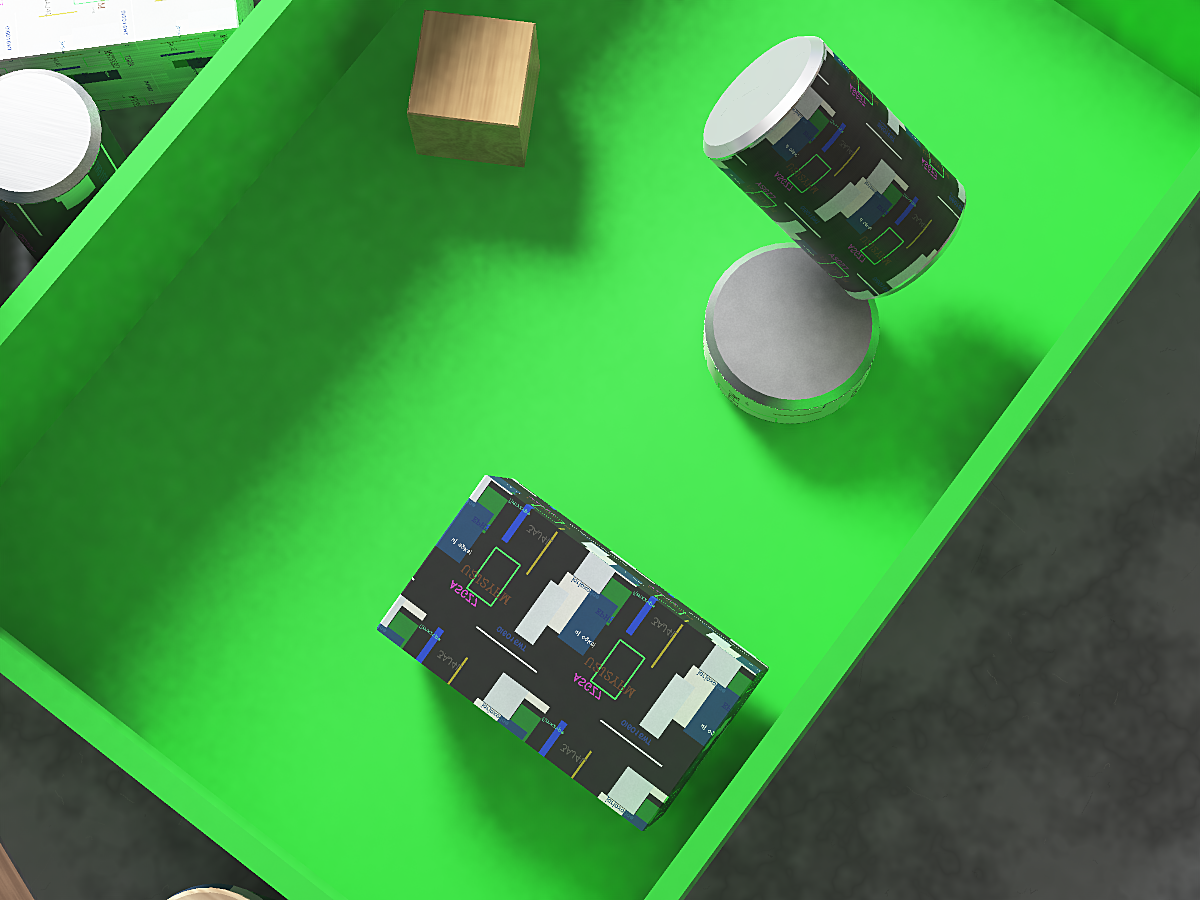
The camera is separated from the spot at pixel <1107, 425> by one hundred fifteen centimetres.
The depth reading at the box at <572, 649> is one hundred five centimetres.
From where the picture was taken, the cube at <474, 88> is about one hundred fourteen centimetres away.
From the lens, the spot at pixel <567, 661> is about one hundred five centimetres away.
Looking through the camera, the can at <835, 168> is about one hundred five centimetres away.
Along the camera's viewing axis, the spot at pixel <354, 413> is one hundred sixteen centimetres out.
